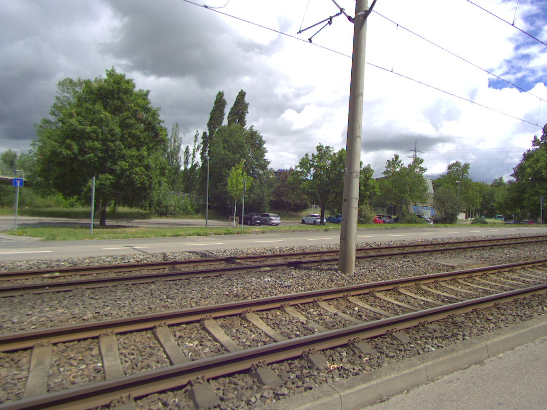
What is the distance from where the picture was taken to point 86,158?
21626 millimetres

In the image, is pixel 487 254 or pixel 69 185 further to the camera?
pixel 69 185

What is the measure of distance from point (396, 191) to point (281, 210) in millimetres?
18566

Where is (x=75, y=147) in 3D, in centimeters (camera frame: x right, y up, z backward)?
(-1258, 354, -2146)

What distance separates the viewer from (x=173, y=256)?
28.7 feet

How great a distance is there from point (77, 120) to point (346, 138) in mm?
21348

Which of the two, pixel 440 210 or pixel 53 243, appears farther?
pixel 440 210

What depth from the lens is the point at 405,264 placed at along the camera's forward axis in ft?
27.4

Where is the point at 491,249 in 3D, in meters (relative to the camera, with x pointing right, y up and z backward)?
(7.45, -1.46, -11.50)

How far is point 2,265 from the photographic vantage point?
6.86 m

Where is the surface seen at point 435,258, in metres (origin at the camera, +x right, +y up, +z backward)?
(4.57, -1.44, -9.45)

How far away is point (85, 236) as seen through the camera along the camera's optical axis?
1591 centimetres

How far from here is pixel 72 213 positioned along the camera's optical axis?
3553 cm

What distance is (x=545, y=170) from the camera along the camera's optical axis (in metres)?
40.6

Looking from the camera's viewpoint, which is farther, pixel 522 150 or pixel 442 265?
pixel 522 150

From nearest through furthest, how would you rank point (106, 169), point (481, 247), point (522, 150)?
point (481, 247), point (106, 169), point (522, 150)

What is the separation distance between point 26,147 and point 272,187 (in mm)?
32100

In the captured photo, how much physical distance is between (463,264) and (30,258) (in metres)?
11.4

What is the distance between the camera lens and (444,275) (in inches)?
295

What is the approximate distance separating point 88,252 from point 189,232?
8.30 m

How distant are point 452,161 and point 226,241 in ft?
213

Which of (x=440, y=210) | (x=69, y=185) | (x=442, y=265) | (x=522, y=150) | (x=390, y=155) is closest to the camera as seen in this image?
(x=442, y=265)

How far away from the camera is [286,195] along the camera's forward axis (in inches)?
2022
